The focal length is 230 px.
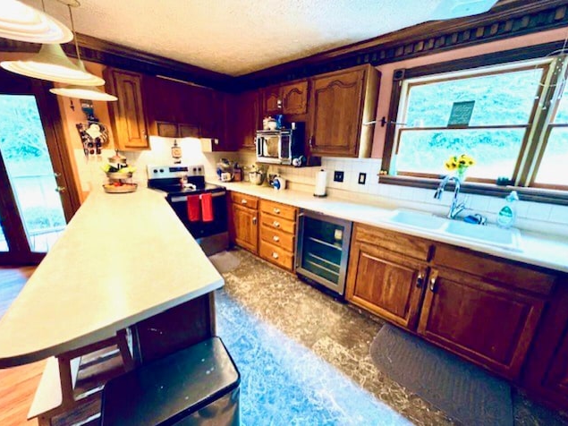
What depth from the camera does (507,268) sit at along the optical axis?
4.61ft

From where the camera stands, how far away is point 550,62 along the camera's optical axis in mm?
1608

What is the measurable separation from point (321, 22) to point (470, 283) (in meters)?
2.28

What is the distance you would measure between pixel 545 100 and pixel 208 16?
2.60 meters

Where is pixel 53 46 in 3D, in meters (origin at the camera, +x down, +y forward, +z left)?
(-0.86, 1.20, 1.20)

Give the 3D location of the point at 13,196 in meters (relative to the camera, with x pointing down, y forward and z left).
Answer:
(-0.19, 2.65, 3.10)

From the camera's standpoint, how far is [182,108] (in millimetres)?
3084

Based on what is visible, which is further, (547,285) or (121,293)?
(547,285)

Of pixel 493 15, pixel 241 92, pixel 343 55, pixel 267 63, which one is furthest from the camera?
pixel 241 92

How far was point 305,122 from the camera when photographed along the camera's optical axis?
8.54 feet

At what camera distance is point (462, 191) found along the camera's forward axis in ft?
6.51

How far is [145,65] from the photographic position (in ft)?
9.17

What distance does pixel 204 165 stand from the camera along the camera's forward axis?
364 cm

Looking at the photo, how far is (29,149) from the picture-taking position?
2625 millimetres

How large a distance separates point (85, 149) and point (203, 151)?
1.41 metres

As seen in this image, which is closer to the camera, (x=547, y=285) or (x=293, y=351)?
(x=547, y=285)

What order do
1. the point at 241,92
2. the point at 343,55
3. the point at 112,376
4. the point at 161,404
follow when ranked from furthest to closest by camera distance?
the point at 241,92 > the point at 343,55 > the point at 112,376 > the point at 161,404

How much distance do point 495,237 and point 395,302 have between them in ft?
2.96

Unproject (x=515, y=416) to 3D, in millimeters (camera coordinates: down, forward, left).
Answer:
(1196, 1368, -1362)

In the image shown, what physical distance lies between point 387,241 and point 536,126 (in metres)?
1.33

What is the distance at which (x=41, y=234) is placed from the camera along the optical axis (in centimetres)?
297

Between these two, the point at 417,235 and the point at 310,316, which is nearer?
the point at 417,235

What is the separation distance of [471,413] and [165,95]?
13.2ft
